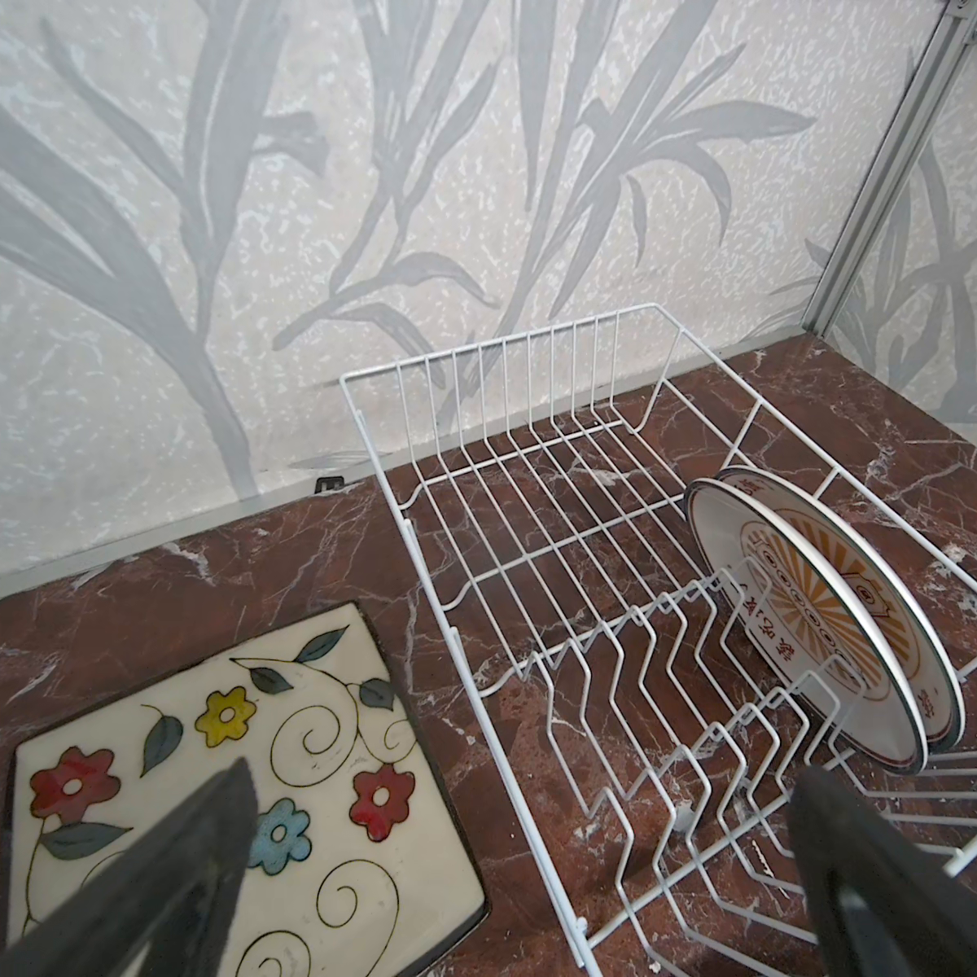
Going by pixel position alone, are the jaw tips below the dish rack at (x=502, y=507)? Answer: yes
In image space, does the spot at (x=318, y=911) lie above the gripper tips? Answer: no
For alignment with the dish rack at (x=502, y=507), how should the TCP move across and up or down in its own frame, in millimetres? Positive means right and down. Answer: (-10, 166)
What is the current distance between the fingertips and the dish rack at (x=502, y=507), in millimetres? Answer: 435
